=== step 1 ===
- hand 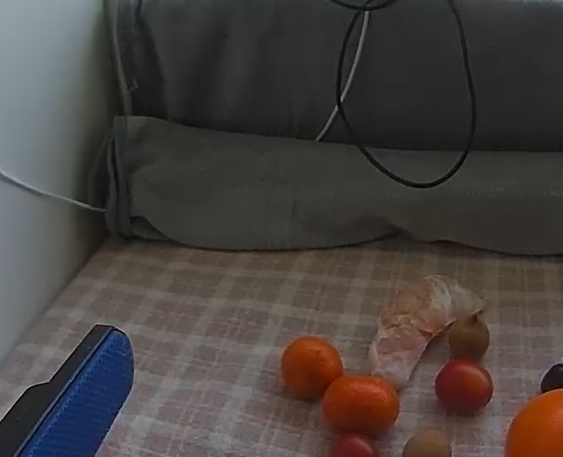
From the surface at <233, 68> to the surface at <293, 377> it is ten inches.
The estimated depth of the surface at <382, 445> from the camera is ten inches.
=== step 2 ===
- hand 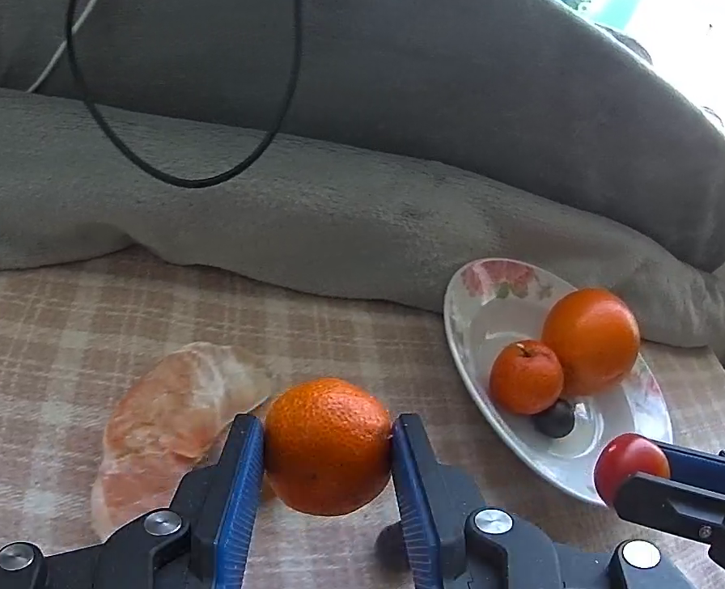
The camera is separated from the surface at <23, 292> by eight inches.
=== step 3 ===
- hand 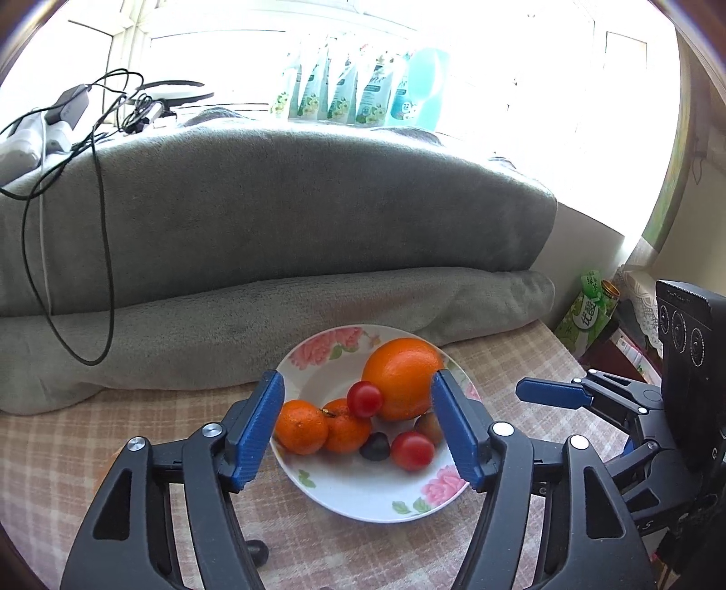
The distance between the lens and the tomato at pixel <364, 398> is seven inches.
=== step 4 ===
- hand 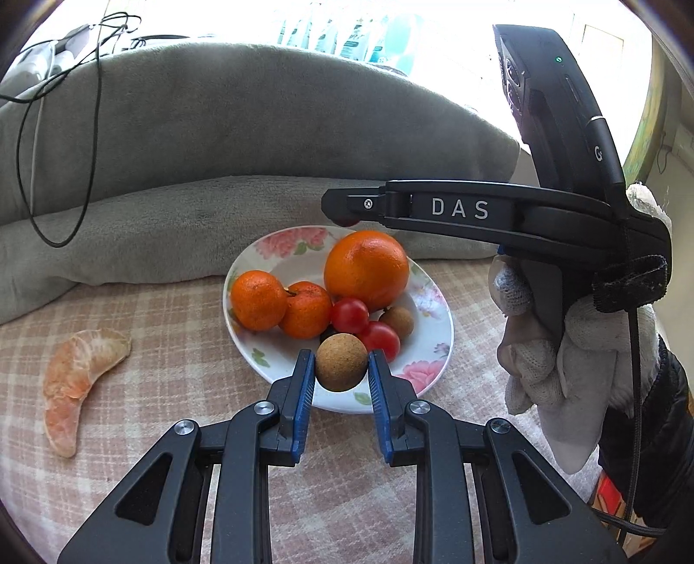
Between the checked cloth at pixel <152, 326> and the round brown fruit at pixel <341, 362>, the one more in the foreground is the round brown fruit.
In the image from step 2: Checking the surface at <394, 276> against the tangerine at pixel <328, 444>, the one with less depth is the tangerine at pixel <328, 444>.
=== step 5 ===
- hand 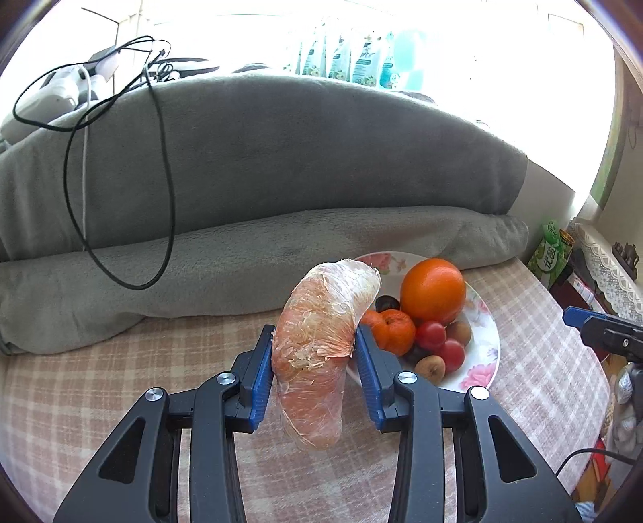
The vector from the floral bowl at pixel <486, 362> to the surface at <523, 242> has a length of twelve inches.
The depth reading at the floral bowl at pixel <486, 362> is seven inches.
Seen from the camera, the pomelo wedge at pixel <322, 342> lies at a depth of four inches.
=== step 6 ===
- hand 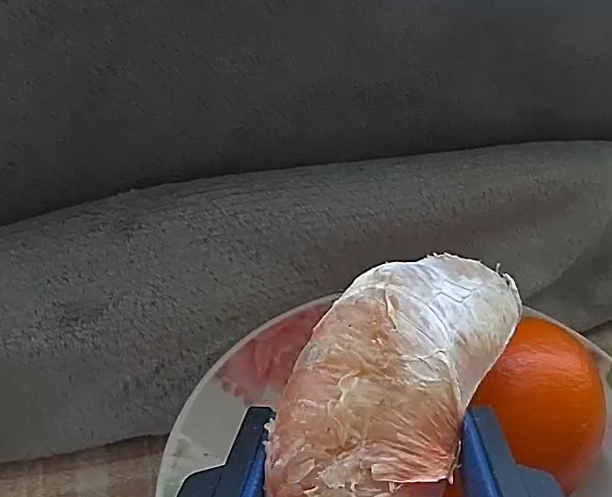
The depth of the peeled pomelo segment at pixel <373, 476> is four inches.
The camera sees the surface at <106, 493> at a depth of seven inches.
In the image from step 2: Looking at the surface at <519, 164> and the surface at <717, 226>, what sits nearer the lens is the surface at <519, 164>.
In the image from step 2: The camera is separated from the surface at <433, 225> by eleven inches.
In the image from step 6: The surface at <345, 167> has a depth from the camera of eight inches.
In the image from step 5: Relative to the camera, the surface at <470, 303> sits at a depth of nine inches.
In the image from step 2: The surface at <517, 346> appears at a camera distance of ten inches.
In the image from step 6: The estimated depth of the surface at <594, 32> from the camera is eight inches.
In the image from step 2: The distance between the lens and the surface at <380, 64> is ten inches.
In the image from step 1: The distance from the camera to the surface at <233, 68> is seventeen inches.
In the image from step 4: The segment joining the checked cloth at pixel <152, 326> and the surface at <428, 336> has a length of nine inches.
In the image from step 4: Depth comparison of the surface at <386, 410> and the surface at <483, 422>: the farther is the surface at <483, 422>.
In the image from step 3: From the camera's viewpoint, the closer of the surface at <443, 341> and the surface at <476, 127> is the surface at <443, 341>.
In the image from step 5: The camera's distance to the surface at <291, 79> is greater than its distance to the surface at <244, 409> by three inches.
